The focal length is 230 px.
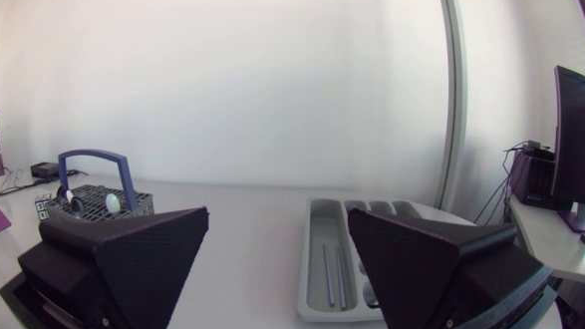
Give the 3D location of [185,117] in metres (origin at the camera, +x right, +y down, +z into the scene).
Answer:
(-0.385, -0.170, 0.744)

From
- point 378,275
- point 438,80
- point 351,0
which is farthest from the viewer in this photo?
point 438,80

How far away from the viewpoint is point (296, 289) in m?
0.327

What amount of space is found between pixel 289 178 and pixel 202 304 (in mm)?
580

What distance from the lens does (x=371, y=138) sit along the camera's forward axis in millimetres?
801

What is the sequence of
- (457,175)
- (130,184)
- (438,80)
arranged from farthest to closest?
1. (438,80)
2. (457,175)
3. (130,184)

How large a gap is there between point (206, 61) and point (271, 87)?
0.255 metres

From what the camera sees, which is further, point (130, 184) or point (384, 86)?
point (384, 86)

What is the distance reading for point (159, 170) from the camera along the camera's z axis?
0.782 m

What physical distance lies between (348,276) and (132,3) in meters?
1.202

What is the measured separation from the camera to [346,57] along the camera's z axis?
72.8 centimetres

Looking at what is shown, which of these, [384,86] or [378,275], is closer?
[378,275]

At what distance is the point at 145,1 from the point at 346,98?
3.050 ft

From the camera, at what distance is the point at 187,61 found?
69.6cm

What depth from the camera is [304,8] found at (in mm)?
677

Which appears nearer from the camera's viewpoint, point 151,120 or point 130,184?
point 130,184

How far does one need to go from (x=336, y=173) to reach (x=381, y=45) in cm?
52.0

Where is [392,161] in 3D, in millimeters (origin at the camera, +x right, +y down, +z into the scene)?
(389, -11, 826)

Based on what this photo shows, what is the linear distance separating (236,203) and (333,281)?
39.9 centimetres

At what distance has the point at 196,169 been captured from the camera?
79.1 cm

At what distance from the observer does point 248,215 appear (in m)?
0.585

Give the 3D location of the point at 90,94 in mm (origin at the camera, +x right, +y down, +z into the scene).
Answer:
(-911, -309, 680)

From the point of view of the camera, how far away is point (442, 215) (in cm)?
57.1
